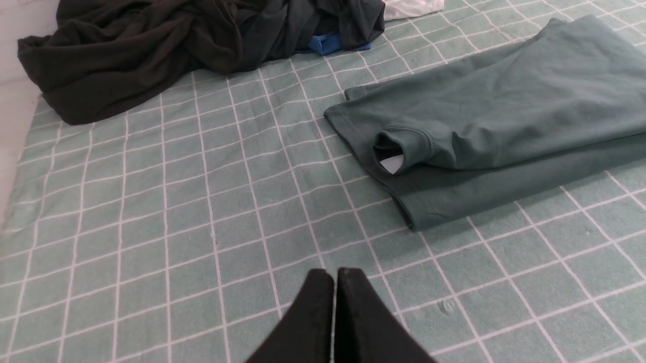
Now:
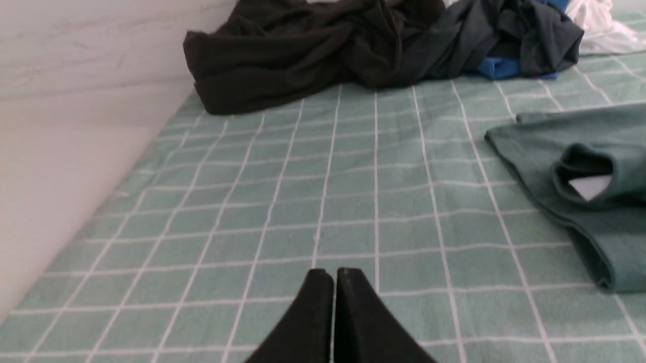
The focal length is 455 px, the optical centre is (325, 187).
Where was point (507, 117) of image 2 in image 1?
[338, 93]
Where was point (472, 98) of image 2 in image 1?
[308, 77]
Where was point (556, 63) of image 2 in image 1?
[368, 35]
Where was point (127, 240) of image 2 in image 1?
[40, 275]
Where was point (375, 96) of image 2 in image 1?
[228, 83]
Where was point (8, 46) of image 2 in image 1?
out of view
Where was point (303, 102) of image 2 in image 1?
[161, 97]
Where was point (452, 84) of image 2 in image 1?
[291, 64]
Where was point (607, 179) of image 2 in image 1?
[402, 159]
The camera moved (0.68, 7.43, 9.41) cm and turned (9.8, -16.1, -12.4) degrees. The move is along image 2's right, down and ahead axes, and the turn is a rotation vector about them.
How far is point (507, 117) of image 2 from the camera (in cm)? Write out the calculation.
In image 1: (338, 93)
Lens distortion: small
With the camera's turn undone = (338, 93) rotated by (-9.8, 16.1, 12.4) degrees = (481, 188)
Shift in y = 188 − 117 = 71 px
Pixels from centre = 188 − 187 = 1 px
Depth = (focal length × move down − pixels from centre × move ahead) ÷ shift = (455 × 7.43 − 1 × 9.41) ÷ 71 = (3380.65 − 9.41) ÷ 71 = 3371.24 ÷ 71 = 47.5 cm
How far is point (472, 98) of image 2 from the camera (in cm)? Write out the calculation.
In image 1: (308, 77)
Lens distortion: small
With the camera's turn undone = (308, 77) rotated by (-9.8, 16.1, 12.4) degrees = (452, 167)
Shift in y = 167 − 98 = 69 px
Pixels from centre = 167 − 187 = -20 px
Depth = (focal length × move down − pixels from centre × move ahead) ÷ shift = (455 × 7.43 − (-20) × 9.41) ÷ 69 = (3380.65 − (-188.2)) ÷ 69 = 3568.85 ÷ 69 = 51.7 cm
